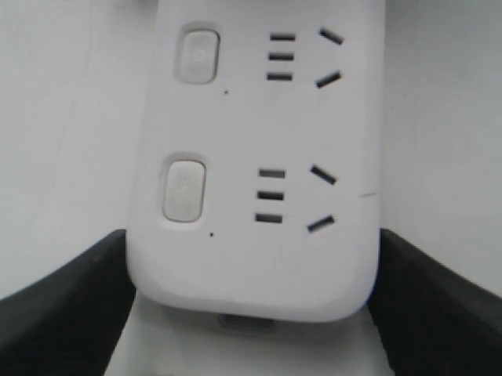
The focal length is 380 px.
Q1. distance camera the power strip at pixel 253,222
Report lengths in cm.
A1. Approx. 10.4 cm.

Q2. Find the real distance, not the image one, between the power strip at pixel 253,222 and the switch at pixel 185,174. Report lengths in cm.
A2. Approx. 2.4 cm.

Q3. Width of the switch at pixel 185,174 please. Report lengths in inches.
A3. Approx. 0.4 in.

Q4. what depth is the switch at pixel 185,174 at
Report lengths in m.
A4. Approx. 0.110 m.

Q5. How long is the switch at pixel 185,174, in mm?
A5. Approx. 17 mm.

